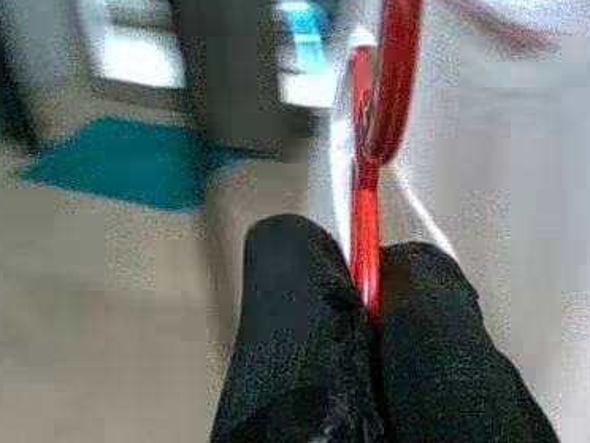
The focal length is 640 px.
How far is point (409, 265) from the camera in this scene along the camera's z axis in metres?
0.081

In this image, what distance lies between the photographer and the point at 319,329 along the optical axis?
68 millimetres

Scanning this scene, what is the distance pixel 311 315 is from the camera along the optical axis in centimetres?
7.0

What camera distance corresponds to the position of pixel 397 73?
71 millimetres

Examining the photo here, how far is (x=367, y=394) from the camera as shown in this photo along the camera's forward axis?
63 millimetres

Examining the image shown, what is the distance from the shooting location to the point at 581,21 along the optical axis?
12.37 inches

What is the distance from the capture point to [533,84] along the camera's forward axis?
35.6 cm

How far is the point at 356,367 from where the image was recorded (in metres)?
0.064

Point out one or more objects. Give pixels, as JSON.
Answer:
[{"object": "red hanger", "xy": [367, 204]}]
